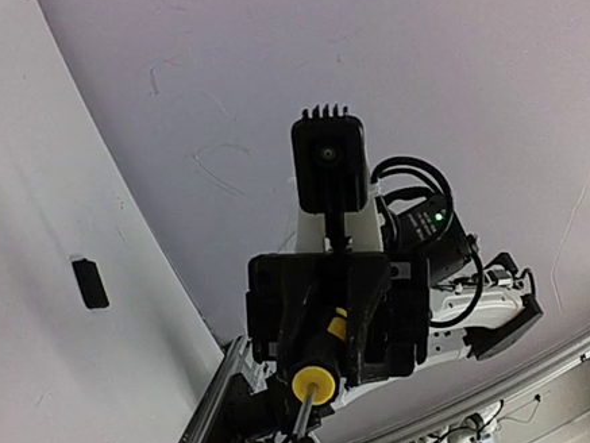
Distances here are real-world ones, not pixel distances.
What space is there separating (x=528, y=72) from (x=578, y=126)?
12.6cm

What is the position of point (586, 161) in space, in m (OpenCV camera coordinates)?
(0.491, -0.101, 0.665)

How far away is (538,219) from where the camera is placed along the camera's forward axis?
2.269 feet

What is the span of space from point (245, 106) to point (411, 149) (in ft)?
0.876

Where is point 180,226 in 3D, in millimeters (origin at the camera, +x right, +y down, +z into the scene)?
(-186, 8, 733)

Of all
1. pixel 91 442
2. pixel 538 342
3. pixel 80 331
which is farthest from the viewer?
pixel 538 342

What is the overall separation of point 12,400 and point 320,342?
292 millimetres

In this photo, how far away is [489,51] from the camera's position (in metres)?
0.649

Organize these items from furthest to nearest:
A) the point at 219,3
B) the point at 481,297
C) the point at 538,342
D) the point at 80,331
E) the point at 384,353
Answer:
the point at 538,342, the point at 219,3, the point at 481,297, the point at 80,331, the point at 384,353

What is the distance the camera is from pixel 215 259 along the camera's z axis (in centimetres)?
73.9

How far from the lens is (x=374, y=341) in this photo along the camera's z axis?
227 mm

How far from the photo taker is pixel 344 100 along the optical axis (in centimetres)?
68.9

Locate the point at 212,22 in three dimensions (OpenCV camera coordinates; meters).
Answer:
(-0.130, -0.318, 0.680)

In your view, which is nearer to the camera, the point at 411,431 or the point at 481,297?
the point at 481,297

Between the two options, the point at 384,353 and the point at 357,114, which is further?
the point at 357,114

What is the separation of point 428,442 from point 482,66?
7.782 ft

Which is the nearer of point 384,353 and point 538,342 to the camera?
point 384,353

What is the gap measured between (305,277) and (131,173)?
0.584m

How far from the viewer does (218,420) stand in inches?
22.27

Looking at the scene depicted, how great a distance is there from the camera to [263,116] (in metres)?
0.704

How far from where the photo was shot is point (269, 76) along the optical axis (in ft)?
2.268

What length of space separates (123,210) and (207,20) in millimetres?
327

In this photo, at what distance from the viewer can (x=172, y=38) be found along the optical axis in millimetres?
689
